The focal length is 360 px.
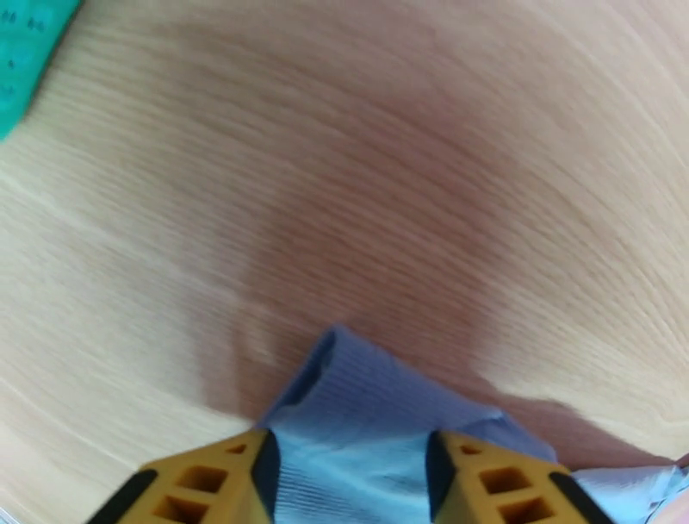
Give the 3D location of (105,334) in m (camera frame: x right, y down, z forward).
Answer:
(-0.072, 0.019, 0.088)

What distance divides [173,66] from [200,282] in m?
0.054

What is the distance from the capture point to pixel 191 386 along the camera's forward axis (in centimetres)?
9.4

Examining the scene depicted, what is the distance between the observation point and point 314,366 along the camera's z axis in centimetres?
9.3

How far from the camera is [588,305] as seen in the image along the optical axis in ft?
0.307

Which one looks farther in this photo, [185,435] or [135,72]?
[185,435]

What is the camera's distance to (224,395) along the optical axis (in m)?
0.095

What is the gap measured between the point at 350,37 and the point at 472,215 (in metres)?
0.051

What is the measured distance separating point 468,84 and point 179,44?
2.76 inches

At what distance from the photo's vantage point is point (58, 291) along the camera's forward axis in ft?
0.271

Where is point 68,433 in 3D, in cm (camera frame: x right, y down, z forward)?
(-11.7, 6.8, 10.1)

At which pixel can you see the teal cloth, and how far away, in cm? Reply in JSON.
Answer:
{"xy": [371, 406], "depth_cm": 9.0}

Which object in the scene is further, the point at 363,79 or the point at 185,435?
the point at 185,435

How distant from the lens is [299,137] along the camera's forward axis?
76 mm

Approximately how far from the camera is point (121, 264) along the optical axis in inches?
3.21

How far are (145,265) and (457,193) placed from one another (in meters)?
0.080

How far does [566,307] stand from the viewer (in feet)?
0.306
